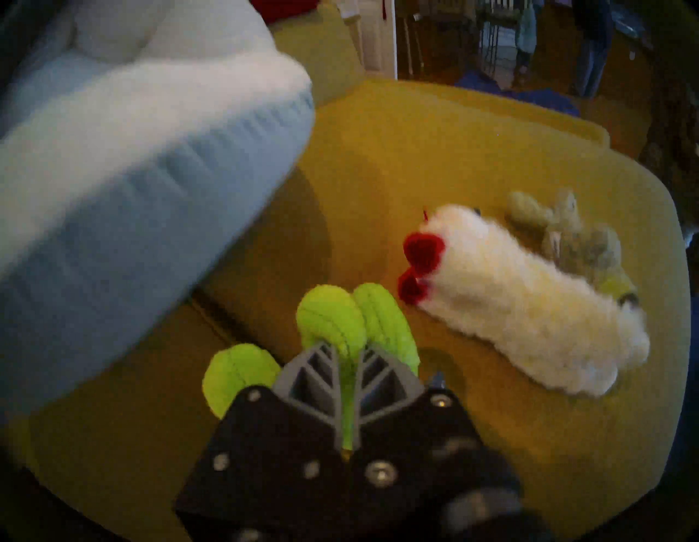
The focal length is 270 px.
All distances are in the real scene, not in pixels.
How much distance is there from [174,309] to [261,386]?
0.739ft

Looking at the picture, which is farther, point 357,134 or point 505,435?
point 357,134

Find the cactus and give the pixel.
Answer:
[328, 317]

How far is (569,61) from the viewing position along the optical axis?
2.181 metres

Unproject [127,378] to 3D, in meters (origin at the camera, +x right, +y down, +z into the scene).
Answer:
(-0.186, 0.089, 0.190)

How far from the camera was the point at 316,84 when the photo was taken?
0.500 metres

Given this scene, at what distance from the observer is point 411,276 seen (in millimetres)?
191

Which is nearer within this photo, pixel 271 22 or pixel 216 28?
pixel 216 28

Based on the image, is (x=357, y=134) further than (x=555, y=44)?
No

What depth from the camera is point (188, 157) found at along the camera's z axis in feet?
0.361

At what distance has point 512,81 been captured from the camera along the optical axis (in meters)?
2.218

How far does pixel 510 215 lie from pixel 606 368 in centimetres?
15.3

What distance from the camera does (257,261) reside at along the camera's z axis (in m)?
0.260

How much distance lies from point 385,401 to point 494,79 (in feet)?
10.181

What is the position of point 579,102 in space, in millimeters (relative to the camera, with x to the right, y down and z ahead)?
(2224, -1641, 2025)

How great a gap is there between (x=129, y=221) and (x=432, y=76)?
3326 millimetres

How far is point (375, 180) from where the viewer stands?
0.983ft

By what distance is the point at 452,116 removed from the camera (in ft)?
1.303
